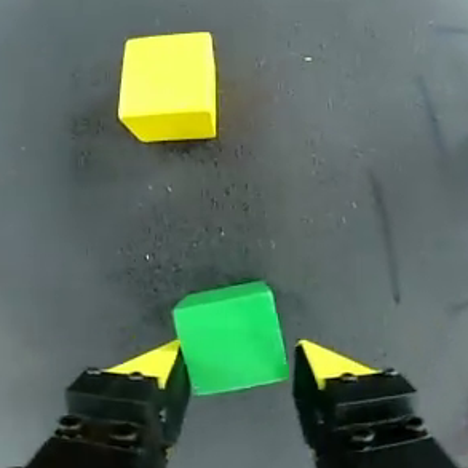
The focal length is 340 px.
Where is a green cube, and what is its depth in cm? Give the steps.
Pixel: (227, 326)
Edge pixels: (183, 349), (280, 328)
Apparent span = √((280 − 183)² + (349 − 328)²) = 99 px
Actual span ≈ 3.0 cm
Depth = focal length × actual span ÷ apparent span = 340 × 3.0 ÷ 99 = 10.3 cm
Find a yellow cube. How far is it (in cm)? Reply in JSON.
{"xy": [166, 91], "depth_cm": 9.9}
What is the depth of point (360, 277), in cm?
12.4
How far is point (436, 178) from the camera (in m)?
0.125
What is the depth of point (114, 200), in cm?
12.8
